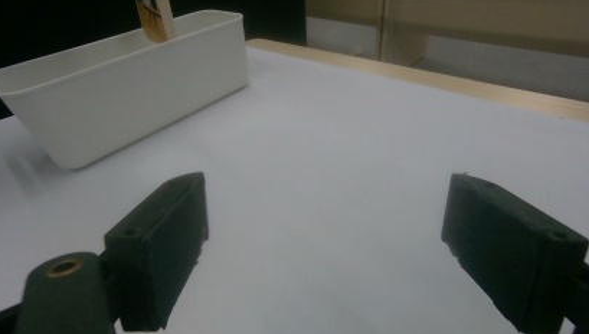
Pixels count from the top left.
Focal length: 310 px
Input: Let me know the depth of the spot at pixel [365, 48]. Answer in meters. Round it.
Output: approximately 2.48 m
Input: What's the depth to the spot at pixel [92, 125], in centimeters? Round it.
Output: approximately 32 cm
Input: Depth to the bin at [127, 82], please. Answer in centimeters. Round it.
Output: approximately 33 cm
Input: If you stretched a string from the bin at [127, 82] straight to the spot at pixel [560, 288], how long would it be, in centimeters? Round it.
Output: approximately 37 cm
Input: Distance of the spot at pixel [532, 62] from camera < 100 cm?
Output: no
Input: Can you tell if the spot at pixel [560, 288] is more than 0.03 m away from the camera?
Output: yes
